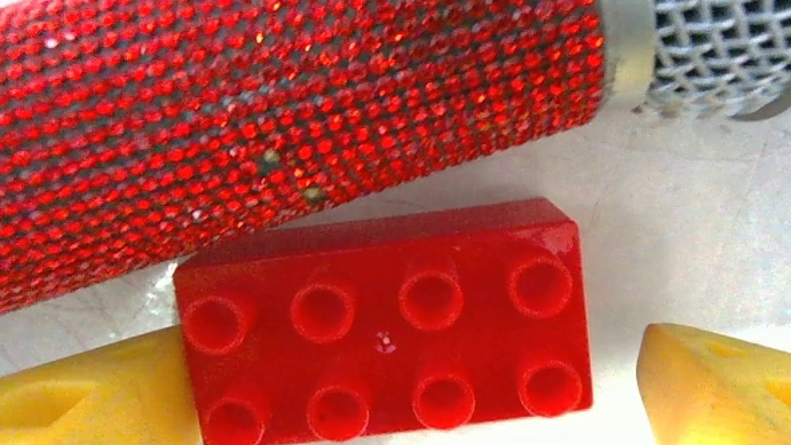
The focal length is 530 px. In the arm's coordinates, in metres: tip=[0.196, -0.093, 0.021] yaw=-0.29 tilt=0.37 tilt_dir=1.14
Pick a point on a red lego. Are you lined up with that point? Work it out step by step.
Red lego: pixel (434, 321)
Where the gripper would land: (424, 355)
Offset right in the picture ≈ 0.000 m
Offset up in the picture ≈ 0.013 m
Picture right, in the arm's axes = (cos(yaw), sin(yaw)) = (cos(-0.29), sin(-0.29)) = (0.958, -0.286)
Picture up, in the arm's axes = (-sin(yaw), cos(yaw)) = (0.286, 0.958)
Move = offset right · picture right + offset up · picture up = 0.000 · (0.958, -0.286) + 0.013 · (0.286, 0.958) = (0.004, 0.012) m
Target = tip + move = (0.196, -0.093) + (0.004, 0.012) = (0.200, -0.081) m
Length of the move = √(0.004² + 0.012²) = 0.013 m
Lined up (within 0.02 m)? 0.013 < 0.02, so yes
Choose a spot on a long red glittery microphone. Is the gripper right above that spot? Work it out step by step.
Long red glittery microphone: pixel (444, 11)
Where the gripper would land: (424, 355)
Offset right in the picture ≈ 0.000 m
Offset up in the picture ≈ 0.053 m
Picture right, in the arm's axes = (cos(yaw), sin(yaw)) = (cos(-0.29), sin(-0.29)) = (0.958, -0.286)
Picture up, in the arm's axes = (-sin(yaw), cos(yaw)) = (0.286, 0.958)
Move = offset right · picture right + offset up · picture up = 0.000 · (0.958, -0.286) + 0.053 · (0.286, 0.958) = (0.015, 0.051) m
Target = tip + move = (0.196, -0.093) + (0.015, 0.051) = (0.211, -0.042) m
Length of the move = √(0.015² + 0.051²) = 0.053 m
Lined up (within 0.02 m)? 0.053 ≥ 0.02, so no
